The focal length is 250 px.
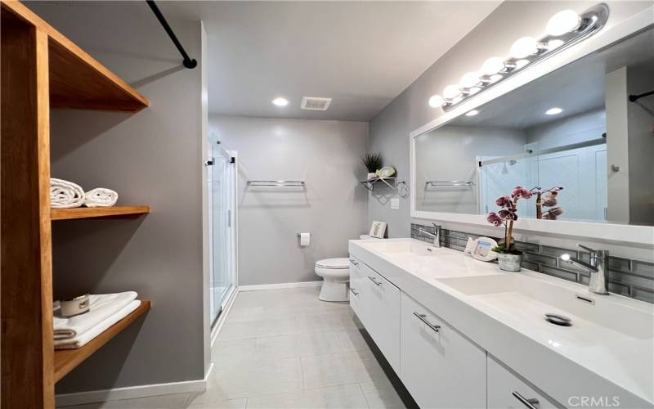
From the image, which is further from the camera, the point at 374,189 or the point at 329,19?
the point at 374,189

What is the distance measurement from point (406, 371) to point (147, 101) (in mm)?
2140

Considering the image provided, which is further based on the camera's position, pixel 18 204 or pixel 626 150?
pixel 626 150

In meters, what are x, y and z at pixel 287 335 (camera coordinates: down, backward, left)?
(1.16, -2.17, 0.35)

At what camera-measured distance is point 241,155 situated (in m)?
3.26

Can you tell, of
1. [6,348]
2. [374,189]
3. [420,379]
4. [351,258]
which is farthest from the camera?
[374,189]

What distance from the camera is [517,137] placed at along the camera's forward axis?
1.33 m

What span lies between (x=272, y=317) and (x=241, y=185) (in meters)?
1.70

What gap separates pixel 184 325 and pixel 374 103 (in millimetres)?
2739

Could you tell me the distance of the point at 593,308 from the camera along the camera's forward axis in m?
0.89

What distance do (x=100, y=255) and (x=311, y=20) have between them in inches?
75.5

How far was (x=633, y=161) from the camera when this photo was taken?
88 centimetres

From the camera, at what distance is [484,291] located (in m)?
1.17

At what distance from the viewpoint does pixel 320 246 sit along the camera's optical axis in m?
3.46

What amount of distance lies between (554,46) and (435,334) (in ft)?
4.53

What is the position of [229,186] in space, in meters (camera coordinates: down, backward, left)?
(-0.22, -3.11, 1.24)

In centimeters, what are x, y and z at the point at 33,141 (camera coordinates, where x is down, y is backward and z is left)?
(-19, -74, 88)

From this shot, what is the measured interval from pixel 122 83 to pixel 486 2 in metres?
2.01

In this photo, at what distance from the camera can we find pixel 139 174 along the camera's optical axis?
149 centimetres

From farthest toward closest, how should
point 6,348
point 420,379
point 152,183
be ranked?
point 152,183 → point 420,379 → point 6,348

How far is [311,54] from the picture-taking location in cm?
190

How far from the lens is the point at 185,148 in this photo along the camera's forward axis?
1.54 meters

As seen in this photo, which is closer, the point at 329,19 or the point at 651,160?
the point at 651,160
